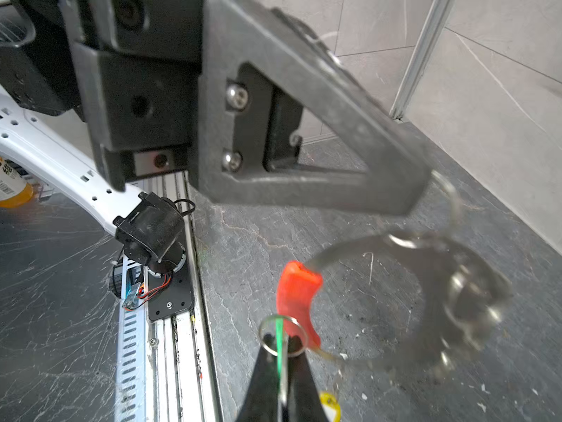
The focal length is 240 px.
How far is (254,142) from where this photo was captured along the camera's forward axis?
0.092m

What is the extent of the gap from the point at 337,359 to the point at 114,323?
0.361 meters

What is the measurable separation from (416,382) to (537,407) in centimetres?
16.9

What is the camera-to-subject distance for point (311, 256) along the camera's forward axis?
1.540 ft

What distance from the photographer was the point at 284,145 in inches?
4.22

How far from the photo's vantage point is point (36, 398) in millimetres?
330

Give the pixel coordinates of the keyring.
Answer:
[297, 292]

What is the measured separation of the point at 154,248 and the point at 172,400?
202 mm

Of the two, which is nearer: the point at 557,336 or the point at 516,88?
the point at 557,336

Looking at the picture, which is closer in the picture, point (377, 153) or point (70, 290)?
point (377, 153)

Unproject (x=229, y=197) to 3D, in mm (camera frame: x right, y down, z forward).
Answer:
(-21, -5, 96)

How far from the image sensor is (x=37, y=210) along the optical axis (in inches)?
20.42

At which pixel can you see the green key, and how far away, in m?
(278, 341), 0.085 m

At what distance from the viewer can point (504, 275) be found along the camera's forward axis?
0.453 meters

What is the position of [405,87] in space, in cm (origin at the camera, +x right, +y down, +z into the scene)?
(40.2, -37.1, 75.4)

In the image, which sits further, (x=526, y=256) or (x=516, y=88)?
(x=516, y=88)

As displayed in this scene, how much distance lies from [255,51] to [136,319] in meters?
0.451

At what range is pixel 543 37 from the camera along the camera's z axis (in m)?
0.461

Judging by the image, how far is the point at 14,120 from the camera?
0.966 ft
